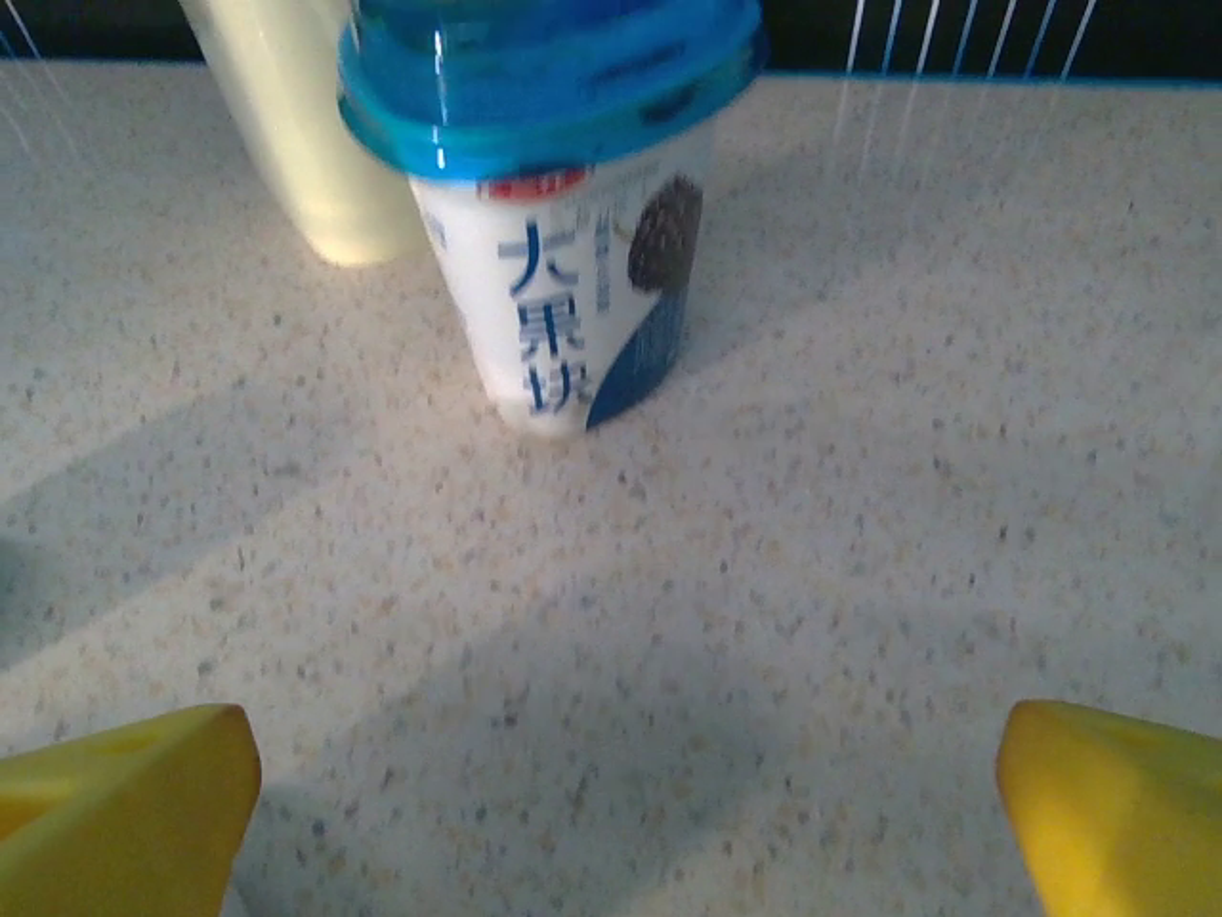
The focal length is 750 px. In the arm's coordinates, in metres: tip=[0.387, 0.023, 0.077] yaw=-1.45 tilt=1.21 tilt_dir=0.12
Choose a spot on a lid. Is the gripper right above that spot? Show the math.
Lid: pixel (461, 86)
Going straight down, the gripper lands at: (631, 887)
Error right in the image ≈ -0.029 m
Error up in the image ≈ 0.110 m
Image right, in the arm's axes = (cos(yaw), sin(yaw)) = (cos(-1.45), sin(-1.45)) = (0.121, -0.993)
Image up, in the arm's axes = (-sin(yaw), cos(yaw)) = (0.993, 0.121)
Move = error right × image right + error up × image up = -0.029 × (0.121, -0.993) + 0.110 × (0.993, 0.121) = (0.106, 0.042) m
New position = tip + move = (0.387, 0.023) + (0.106, 0.042) = (0.493, 0.065) m
Length of the move = √(0.106² + 0.042²) = 0.114 m
Lined up (within 0.02 m)? 0.114 ≥ 0.02, so no
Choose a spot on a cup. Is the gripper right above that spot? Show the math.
Cup: pixel (554, 153)
Going straight down, the gripper lands at: (631, 887)
Error right in the image ≈ -0.011 m
Error up in the image ≈ 0.099 m
Image right, in the arm's axes = (cos(yaw), sin(yaw)) = (cos(-1.45), sin(-1.45)) = (0.121, -0.993)
Image up, in the arm's axes = (-sin(yaw), cos(yaw)) = (0.993, 0.121)
Move = error right × image right + error up × image up = -0.011 × (0.121, -0.993) + 0.099 × (0.993, 0.121) = (0.097, 0.023) m
New position = tip + move = (0.387, 0.023) + (0.097, 0.023) = (0.484, 0.046) m
Length of the move = √(0.097² + 0.023²) = 0.100 m
Lined up (within 0.02 m)? 0.100 ≥ 0.02, so no
